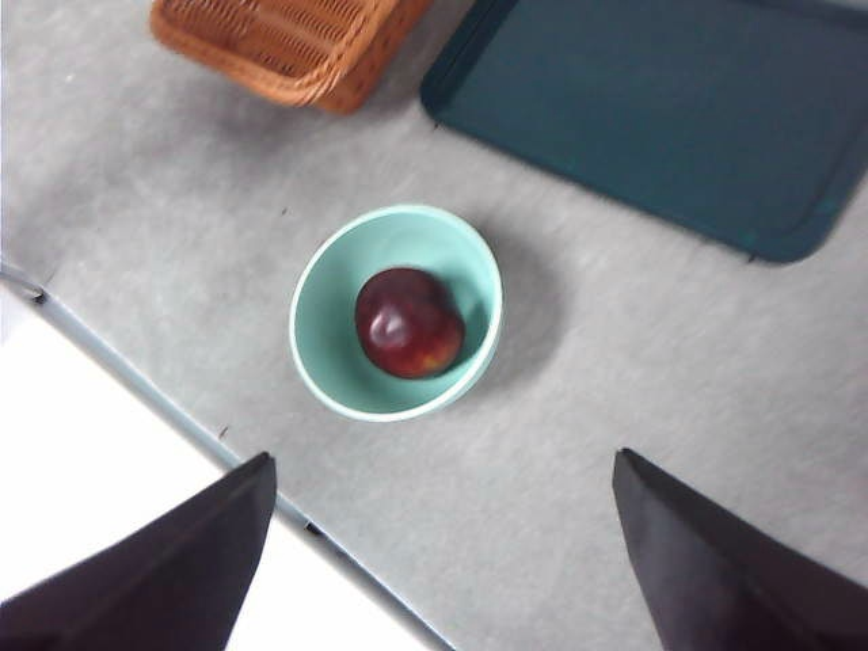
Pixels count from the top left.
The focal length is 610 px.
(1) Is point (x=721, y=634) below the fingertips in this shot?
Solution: yes
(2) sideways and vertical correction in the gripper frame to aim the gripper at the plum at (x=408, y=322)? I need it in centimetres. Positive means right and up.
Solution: (-1.9, -4.1)
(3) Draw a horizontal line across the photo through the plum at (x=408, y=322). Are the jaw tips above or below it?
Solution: below
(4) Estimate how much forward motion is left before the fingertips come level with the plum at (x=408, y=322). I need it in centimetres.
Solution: 19.0
